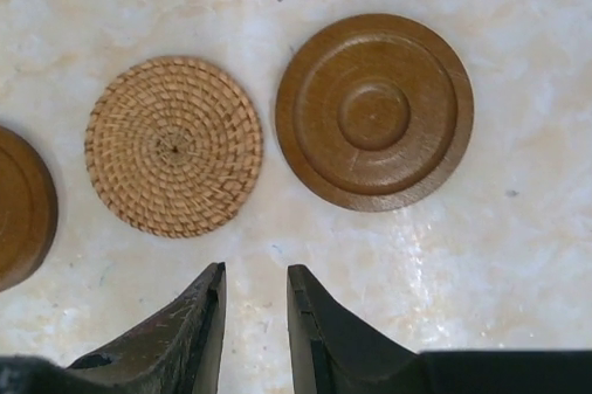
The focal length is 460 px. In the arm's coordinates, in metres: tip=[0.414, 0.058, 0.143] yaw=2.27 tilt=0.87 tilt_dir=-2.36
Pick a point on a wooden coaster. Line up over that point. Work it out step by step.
Wooden coaster: at (376, 99)
Spot straight below the gripper: (280, 241)
Error right in the picture ~ 0.054 m
Error up in the picture ~ 0.081 m
Picture right, in the arm's axes = (cos(yaw), sin(yaw)) = (cos(2.27), sin(2.27)) = (-0.644, 0.765)
Picture up, in the arm's axes = (-sin(yaw), cos(yaw)) = (-0.765, -0.644)
Move = error right * picture right + error up * picture up = 0.054 * (-0.644, 0.765) + 0.081 * (-0.765, -0.644) = (-0.097, -0.011) m
Target = tip + move = (0.414, 0.058) + (-0.097, -0.011) = (0.317, 0.047) m
Distance to move = sqrt((-0.097)**2 + (-0.011)**2) = 0.098 m
Already lined up (within 0.02 m)? 0.098 >= 0.02, so no
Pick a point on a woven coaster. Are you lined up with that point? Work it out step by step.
Woven coaster: at (172, 135)
Spot straight below the gripper: (280, 241)
Error right in the picture ~ -0.063 m
Error up in the picture ~ 0.062 m
Picture right, in the arm's axes = (cos(yaw), sin(yaw)) = (cos(2.27), sin(2.27)) = (-0.644, 0.765)
Picture up, in the arm's axes = (-sin(yaw), cos(yaw)) = (-0.765, -0.644)
Move = error right * picture right + error up * picture up = -0.063 * (-0.644, 0.765) + 0.062 * (-0.765, -0.644) = (-0.007, -0.088) m
Target = tip + move = (0.414, 0.058) + (-0.007, -0.088) = (0.407, -0.030) m
Distance to move = sqrt((-0.007)**2 + (-0.088)**2) = 0.088 m
Lined up (within 0.02 m)? 0.088 >= 0.02, so no
